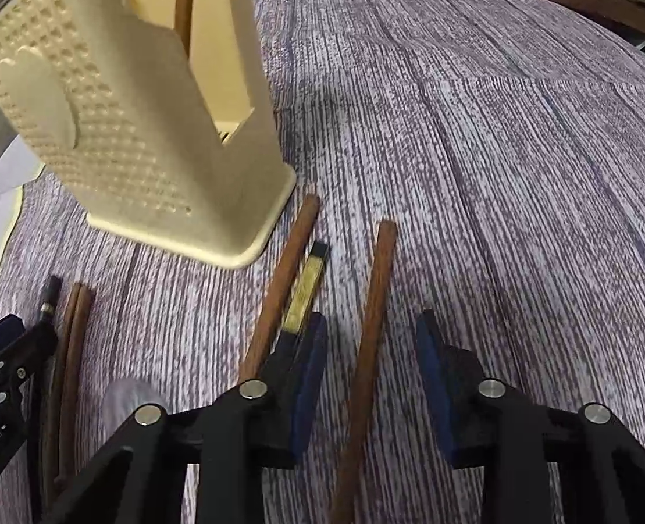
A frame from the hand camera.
What's the camera's distance to the surface at x=323, y=488?
A: 104 millimetres
B: 53 millimetres
=> A
Check whether the distance from the camera to the surface at x=128, y=77 exceeds 160 millimetres.
A: Yes
B: No
=> B
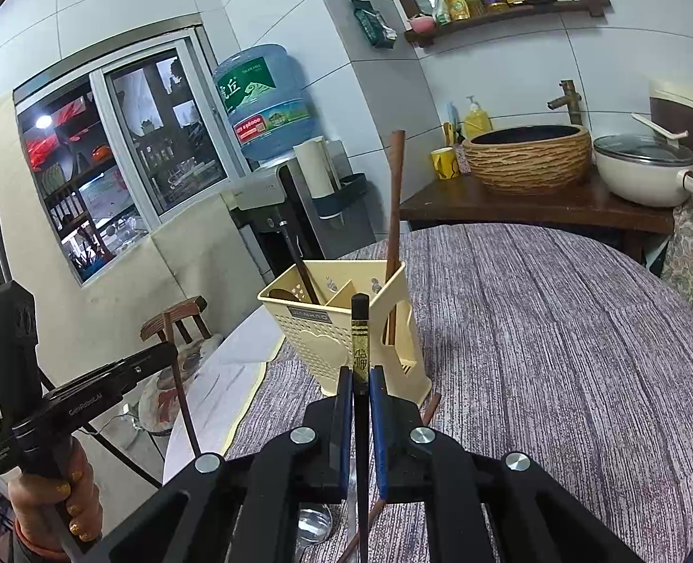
What's the camera's distance to the surface at x=173, y=243?
A: 937 millimetres
B: 1969 millimetres
=> A
Check whether the distance from the camera to the surface at x=434, y=467 exceeds 30 millimetres.
A: No
B: Yes
=> B
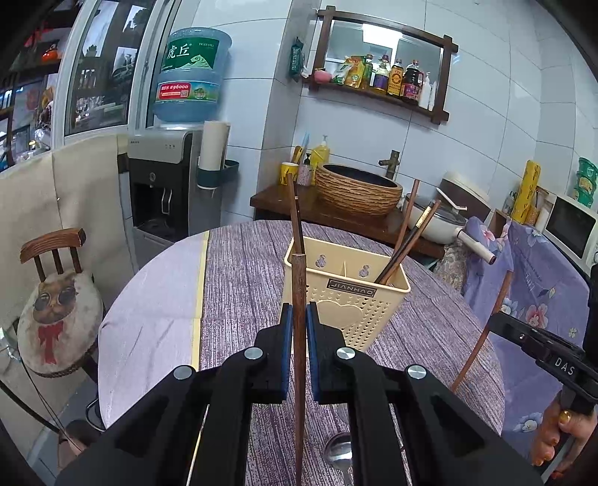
What's the camera's distance to the surface at x=330, y=428?
A: 378 millimetres
B: 212 millimetres
=> B
Check whether the distance from the camera to the surface at x=440, y=340 exceeds 100 millimetres.
A: Yes
B: No
=> A
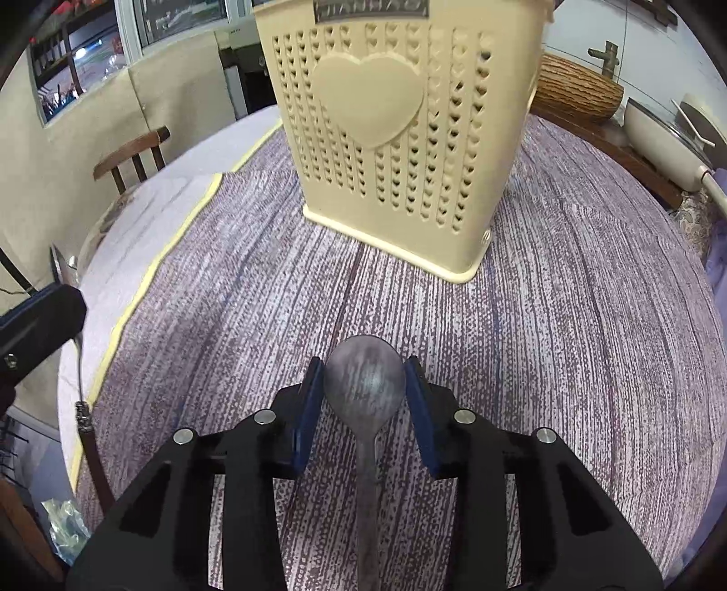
What's the camera's distance to the surface at x=322, y=428?
A: 389 millimetres
B: 212 millimetres
C: 116 millimetres
=> C
Check whether the distance from the camera to the surface at x=254, y=433 exceeds 30 millimetres.
A: No
B: Yes
=> B
